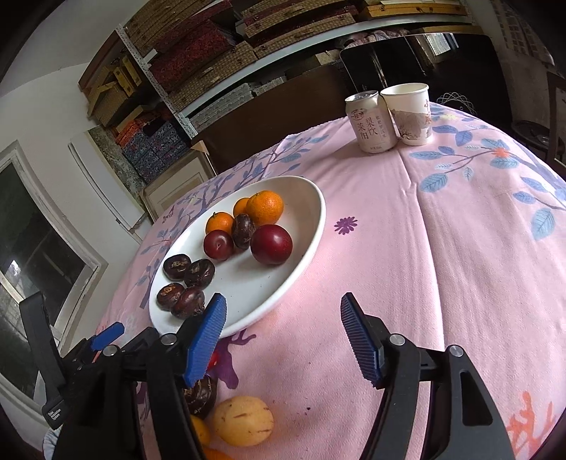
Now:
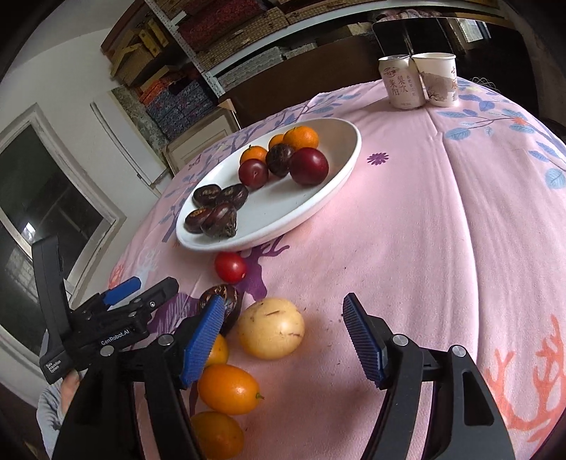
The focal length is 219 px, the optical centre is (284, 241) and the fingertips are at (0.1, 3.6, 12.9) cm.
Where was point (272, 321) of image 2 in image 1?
[241, 422]
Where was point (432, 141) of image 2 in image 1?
[405, 196]
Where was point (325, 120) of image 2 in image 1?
[290, 178]
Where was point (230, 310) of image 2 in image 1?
[206, 398]
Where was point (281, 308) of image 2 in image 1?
[248, 410]
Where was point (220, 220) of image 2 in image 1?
[188, 307]
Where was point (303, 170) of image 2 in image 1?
[265, 251]
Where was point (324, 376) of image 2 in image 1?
[295, 459]
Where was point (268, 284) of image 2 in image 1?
[239, 374]
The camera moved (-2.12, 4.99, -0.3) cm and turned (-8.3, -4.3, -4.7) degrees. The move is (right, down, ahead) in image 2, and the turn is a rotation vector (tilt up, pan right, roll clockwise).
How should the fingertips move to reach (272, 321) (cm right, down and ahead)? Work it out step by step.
In image 1: (241, 422)
Lens distortion: too large to triangulate
Depth ≈ 12.4 cm
Right of the camera ≈ -0.7 cm
Down from the camera ≈ 4.8 cm
Offset = (right, down, depth) - fingertips = (-0.7, 4.8, 12.4) - (0.1, 3.6, 12.9) = (-0.8, 1.2, -0.5) cm
Is that point where the fingertips would close? yes
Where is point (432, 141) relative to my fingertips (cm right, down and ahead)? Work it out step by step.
In image 1: (405, 196)
Lens distortion: too large to triangulate
Depth ≈ 18.8 cm
Right of the camera ≈ 16.9 cm
Down from the camera ≈ -11.5 cm
Offset = (right, down, depth) - fingertips = (16.9, -11.5, 18.8) - (0.1, 3.6, 12.9) = (16.8, -15.1, 5.9) cm
Is that point where the fingertips would close? no
